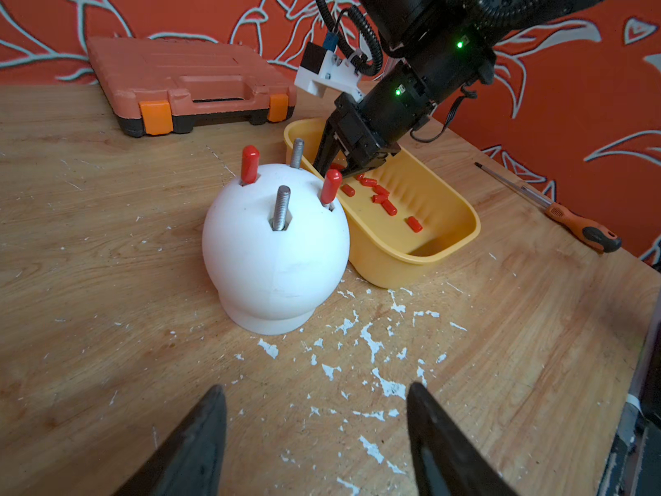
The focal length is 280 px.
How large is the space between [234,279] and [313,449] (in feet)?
0.414

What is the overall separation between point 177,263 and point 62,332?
93mm

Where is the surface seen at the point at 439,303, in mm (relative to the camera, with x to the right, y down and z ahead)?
(121, 57, 323)

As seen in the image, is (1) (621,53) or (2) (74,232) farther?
(1) (621,53)

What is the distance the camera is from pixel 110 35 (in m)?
0.404

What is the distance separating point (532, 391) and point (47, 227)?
0.482 meters

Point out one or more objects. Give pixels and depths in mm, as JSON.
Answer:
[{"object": "white dome", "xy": [275, 257], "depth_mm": 175}]

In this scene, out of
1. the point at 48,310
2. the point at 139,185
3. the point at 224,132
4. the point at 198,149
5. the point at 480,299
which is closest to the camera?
the point at 48,310

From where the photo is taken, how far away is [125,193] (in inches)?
11.46

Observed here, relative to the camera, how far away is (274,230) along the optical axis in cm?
17.5

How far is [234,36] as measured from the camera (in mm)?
516

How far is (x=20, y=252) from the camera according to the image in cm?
22.1

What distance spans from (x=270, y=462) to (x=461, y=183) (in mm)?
503

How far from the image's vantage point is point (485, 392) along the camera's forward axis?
26.9cm

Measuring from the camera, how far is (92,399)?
7.02 inches

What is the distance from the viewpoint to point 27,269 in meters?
0.214

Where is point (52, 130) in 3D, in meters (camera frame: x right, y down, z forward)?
(-0.343, -0.135, 0.317)
